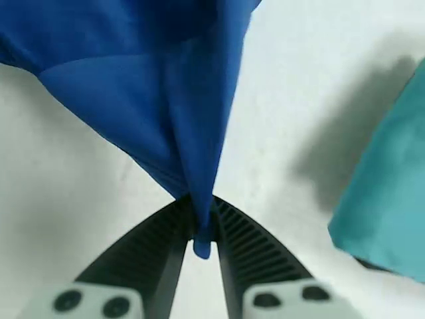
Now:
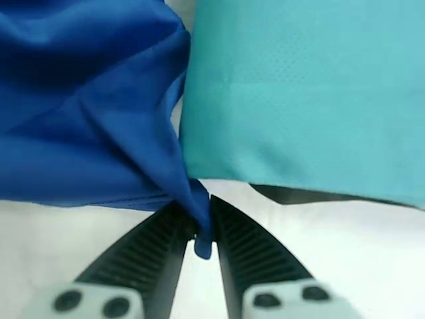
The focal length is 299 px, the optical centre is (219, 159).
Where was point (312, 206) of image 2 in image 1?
[367, 270]
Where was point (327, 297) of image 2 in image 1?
on the gripper
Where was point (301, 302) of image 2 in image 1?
on the gripper
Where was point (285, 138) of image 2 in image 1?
[405, 256]
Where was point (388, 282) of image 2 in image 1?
out of view
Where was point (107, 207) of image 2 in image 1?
hidden
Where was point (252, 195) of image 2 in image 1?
[333, 253]
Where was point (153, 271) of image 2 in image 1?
on the gripper
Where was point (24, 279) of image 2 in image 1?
hidden
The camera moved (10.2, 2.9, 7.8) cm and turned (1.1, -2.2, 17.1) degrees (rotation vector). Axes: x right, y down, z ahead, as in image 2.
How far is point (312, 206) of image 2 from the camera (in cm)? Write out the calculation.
Same point in image 1: (367, 270)
Lens distortion: small
Without the rotation = (367, 270) rotated by (-1.1, 2.2, -17.1) degrees = (410, 227)
Disparity in x = 410 - 312 = 98 px
Pixels from centre = 410 - 219 = 191 px
Depth = (focal length × move right - pixels from centre × move ahead) / disparity = (299 × 10.2 - 191 × 7.8) / 98 = (3049.8 - 1489.8) / 98 = 1560 / 98 = 15.9 cm
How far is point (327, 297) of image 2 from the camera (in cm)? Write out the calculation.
Same point in image 1: it moves with the camera, so can't triangulate
Estimated depth ≈ 7.4 cm
